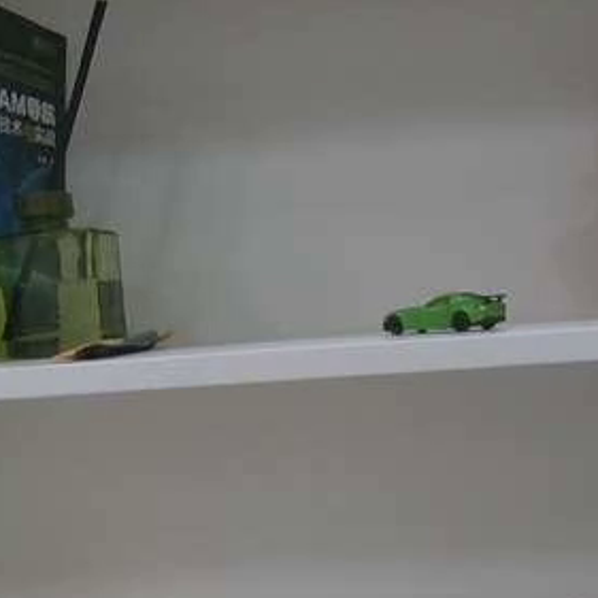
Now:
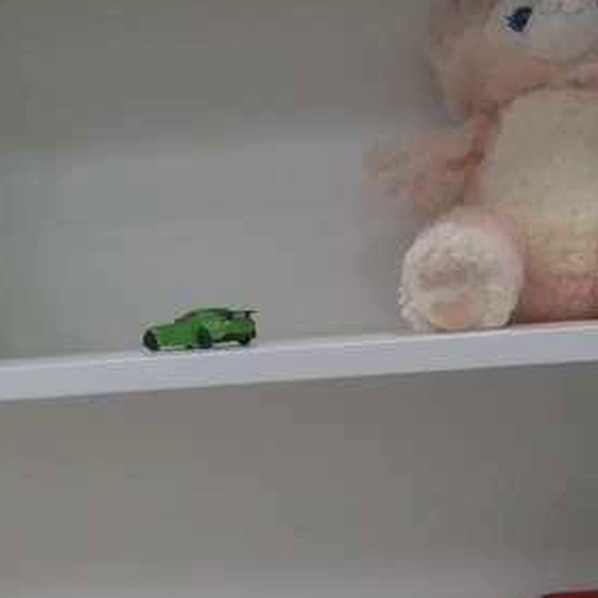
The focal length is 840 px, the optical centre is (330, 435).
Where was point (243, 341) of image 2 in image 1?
[487, 326]
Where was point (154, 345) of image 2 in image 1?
[396, 329]
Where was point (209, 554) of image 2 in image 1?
[393, 541]
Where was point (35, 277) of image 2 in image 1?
[226, 265]
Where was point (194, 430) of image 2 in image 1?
[383, 418]
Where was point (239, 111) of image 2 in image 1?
[439, 101]
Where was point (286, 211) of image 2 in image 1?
[482, 200]
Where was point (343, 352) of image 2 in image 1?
out of view
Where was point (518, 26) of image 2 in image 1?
out of view
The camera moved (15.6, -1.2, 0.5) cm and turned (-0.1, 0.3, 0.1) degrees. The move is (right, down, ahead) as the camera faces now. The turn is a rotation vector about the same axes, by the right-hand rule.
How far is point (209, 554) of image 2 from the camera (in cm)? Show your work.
In image 1: (393, 541)
Lens distortion: small
Corrected for the turn = (393, 541) rotated by (0.1, -0.3, -0.1) degrees = (389, 539)
Disparity in x = 389 - 209 = 180 px
Pixels from centre = 389 - 330 = 59 px
Depth = (focal length · move right - pixels from centre · move ahead) / disparity = (840 · 15.6 - 59 · 0.5) / 180 = (13104 - 29.5) / 180 = 13074.5 / 180 = 72.6 cm
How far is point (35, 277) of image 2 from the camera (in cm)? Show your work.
In image 1: (226, 265)
Lens distortion: small
Corrected for the turn = (226, 265) rotated by (0.1, -0.3, -0.1) degrees = (221, 264)
Disparity in x = 221 - 35 = 186 px
Pixels from centre = 221 - 330 = -109 px
Depth = (focal length · move right - pixels from centre · move ahead) / disparity = (840 · 15.6 - (-109) · 0.5) / 186 = (13104 - (-54.5)) / 186 = 13158.5 / 186 = 70.7 cm
